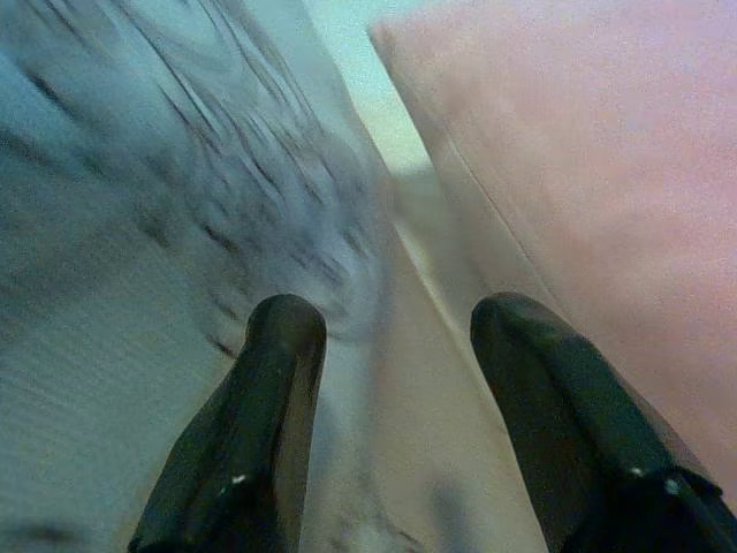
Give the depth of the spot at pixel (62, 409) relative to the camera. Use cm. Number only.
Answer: 8.2
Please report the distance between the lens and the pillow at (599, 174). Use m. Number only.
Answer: 0.189
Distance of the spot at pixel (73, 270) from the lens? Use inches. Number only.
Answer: 3.4
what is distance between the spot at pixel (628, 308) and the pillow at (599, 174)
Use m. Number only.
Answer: 0.056
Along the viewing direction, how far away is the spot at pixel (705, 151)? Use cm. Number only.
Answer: 17.4
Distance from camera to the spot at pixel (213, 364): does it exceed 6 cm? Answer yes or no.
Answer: Yes.
